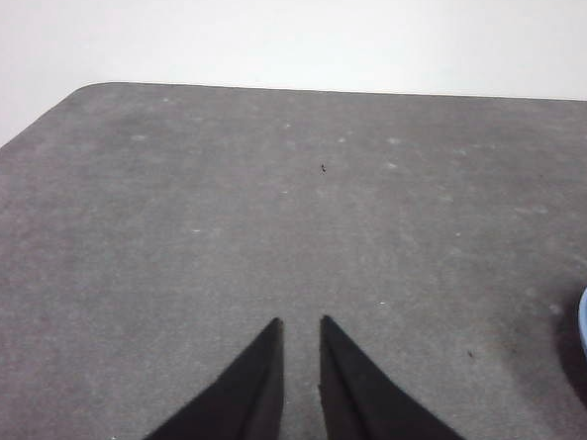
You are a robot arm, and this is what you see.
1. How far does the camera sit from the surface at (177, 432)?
7 centimeters.
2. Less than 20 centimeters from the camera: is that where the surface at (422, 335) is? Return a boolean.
False
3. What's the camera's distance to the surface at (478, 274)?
34 centimeters.
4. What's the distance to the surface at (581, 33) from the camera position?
67 centimeters.
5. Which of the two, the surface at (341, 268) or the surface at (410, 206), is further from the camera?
The surface at (410, 206).
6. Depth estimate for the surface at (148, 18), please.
65 centimeters.
